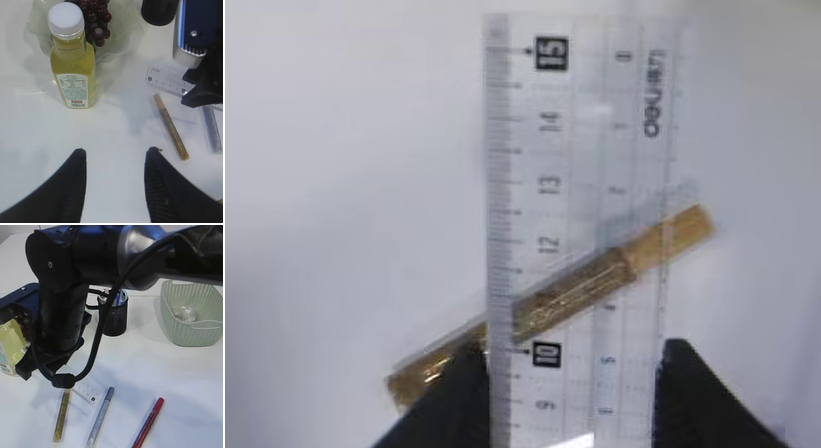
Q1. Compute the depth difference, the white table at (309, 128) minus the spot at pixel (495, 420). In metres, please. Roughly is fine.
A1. around 0.13 m

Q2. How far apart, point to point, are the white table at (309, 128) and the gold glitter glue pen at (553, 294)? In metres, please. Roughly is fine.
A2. around 0.17 m

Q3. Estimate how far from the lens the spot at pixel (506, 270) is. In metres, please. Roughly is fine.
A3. around 0.11 m

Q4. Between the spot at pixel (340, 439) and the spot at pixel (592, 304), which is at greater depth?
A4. the spot at pixel (340, 439)

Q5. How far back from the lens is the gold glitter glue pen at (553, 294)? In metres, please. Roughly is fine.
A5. around 0.11 m

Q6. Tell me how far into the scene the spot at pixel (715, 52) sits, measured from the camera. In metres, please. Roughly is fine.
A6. around 0.23 m

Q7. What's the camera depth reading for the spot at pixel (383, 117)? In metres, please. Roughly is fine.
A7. around 0.24 m

